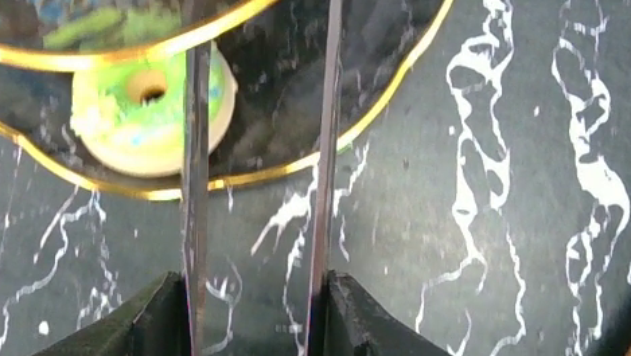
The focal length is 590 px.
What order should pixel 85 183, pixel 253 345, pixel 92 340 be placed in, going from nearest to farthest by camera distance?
pixel 92 340
pixel 85 183
pixel 253 345

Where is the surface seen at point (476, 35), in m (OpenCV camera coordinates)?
(0.074, -0.065, 0.277)

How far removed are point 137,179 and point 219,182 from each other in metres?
0.039

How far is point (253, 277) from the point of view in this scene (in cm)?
26.7

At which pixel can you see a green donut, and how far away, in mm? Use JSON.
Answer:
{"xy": [128, 116], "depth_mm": 233}

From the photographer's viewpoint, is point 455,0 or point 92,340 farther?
point 455,0

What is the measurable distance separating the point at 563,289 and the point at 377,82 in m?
0.125

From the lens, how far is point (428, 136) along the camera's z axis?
0.273 meters

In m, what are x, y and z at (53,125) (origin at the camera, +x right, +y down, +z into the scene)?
(-0.115, -0.023, 0.252)

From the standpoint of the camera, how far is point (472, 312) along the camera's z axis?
266 millimetres

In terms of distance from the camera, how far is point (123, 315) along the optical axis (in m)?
0.107

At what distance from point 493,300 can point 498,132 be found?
77mm

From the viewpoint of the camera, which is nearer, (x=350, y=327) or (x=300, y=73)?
(x=350, y=327)

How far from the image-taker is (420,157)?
0.272 metres

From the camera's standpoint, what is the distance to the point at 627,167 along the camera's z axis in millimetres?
271

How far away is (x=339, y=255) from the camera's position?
0.268 m

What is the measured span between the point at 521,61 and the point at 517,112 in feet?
0.078

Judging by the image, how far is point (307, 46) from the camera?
0.890 ft
